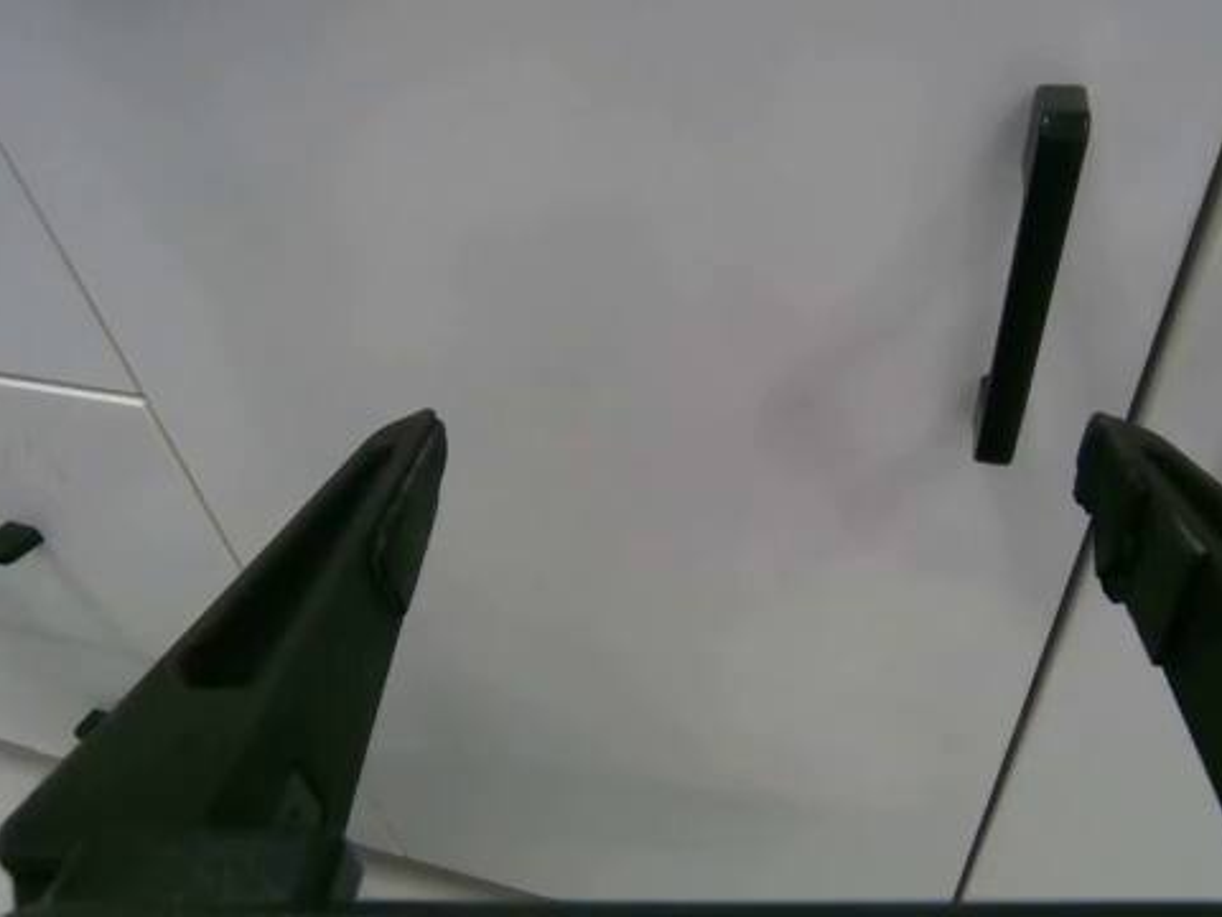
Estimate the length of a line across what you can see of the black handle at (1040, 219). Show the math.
True size ≈ 10.7 cm
Edge pixels: (995, 462), (1066, 87)
Size in the image = √((1066 - 995)² + (462 - 87)²) = 382 px
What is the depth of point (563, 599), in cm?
38.5
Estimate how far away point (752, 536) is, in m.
0.328
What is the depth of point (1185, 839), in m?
0.362
